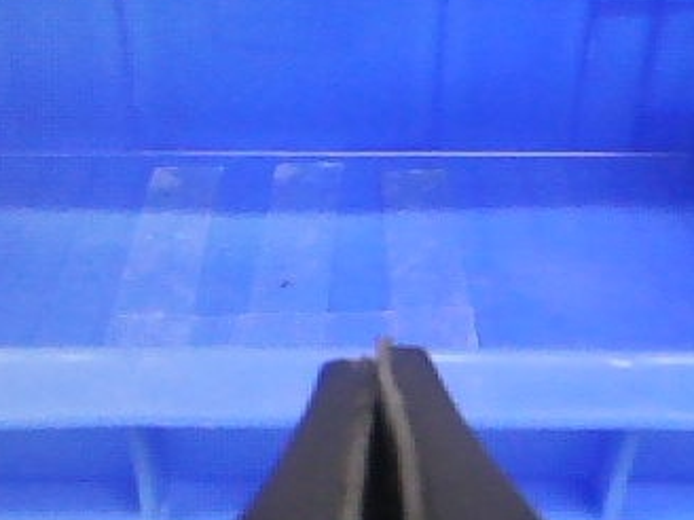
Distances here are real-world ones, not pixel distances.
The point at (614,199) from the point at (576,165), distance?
I get 2.9 cm.
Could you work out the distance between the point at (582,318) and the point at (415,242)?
Just about 7.7 cm.
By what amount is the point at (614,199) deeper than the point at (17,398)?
31.6 cm, approximately.
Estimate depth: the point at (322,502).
The point at (322,502) sits about 8.5 cm away.
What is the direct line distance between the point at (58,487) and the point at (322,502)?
It's about 9.1 cm.
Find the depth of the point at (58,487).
I'd estimate 16.4 cm.
